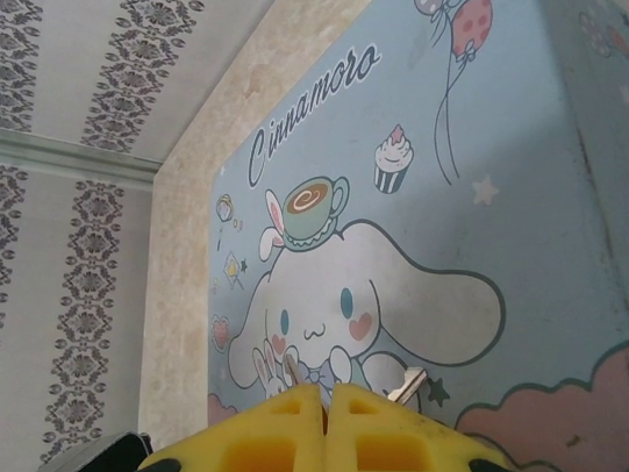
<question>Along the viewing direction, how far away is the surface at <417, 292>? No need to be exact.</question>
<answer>100 mm.</answer>
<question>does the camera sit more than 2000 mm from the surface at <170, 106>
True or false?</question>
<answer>False.</answer>
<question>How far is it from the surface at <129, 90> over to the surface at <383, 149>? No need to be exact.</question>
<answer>542 mm.</answer>
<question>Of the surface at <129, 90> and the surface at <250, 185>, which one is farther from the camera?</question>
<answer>The surface at <129, 90>.</answer>
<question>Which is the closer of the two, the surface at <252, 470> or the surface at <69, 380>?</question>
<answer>The surface at <252, 470>.</answer>
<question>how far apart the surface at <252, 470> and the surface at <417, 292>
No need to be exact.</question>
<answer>49 mm.</answer>
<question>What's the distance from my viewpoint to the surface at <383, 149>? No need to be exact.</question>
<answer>116 mm.</answer>
